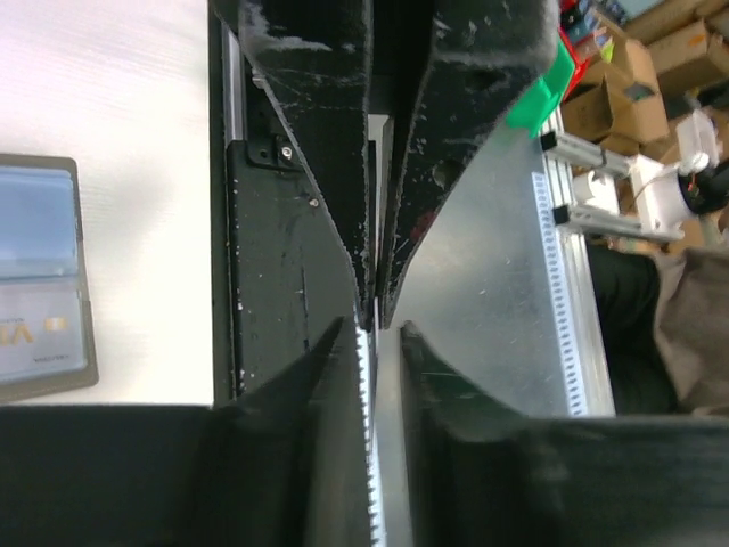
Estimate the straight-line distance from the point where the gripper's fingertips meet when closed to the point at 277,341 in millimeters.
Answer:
251

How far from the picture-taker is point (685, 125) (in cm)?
271.6

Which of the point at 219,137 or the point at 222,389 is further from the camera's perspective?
the point at 219,137

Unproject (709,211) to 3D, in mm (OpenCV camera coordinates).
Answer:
(607, -113, 788)

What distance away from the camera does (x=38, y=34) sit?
32.2 centimetres

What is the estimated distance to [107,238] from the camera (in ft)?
1.060

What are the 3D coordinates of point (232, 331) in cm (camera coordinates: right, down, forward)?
(-11.4, 4.7, 36.7)

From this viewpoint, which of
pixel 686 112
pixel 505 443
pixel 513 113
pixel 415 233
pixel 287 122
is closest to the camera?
pixel 505 443

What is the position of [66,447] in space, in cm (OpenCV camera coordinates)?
(-2.2, 1.3, 3.2)

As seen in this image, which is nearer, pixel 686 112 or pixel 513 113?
pixel 513 113

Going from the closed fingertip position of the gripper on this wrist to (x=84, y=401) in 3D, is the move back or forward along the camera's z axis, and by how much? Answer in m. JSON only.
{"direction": "forward", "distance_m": 0.145}

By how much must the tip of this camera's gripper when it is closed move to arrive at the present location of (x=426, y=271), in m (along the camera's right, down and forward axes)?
(0.063, -0.022, 0.360)

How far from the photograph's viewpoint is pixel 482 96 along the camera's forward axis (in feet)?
0.284

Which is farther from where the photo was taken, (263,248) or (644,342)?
(644,342)

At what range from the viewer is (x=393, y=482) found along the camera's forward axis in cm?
42.6

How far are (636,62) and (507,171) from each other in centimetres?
279.0

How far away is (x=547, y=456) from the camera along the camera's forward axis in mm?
32

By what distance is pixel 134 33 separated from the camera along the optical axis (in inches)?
14.39

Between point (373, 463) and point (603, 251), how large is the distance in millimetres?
646

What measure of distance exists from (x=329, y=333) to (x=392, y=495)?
35.4 centimetres

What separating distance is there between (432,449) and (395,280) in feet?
0.279

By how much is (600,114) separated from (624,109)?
0.256 metres

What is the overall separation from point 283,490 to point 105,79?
1.290ft

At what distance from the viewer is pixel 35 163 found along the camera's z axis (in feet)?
0.941

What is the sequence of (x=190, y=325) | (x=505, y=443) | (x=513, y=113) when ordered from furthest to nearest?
1. (x=513, y=113)
2. (x=190, y=325)
3. (x=505, y=443)

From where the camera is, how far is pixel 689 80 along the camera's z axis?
138.54 inches

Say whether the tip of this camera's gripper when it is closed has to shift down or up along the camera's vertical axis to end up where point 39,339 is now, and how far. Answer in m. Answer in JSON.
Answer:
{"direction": "down", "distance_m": 0.022}
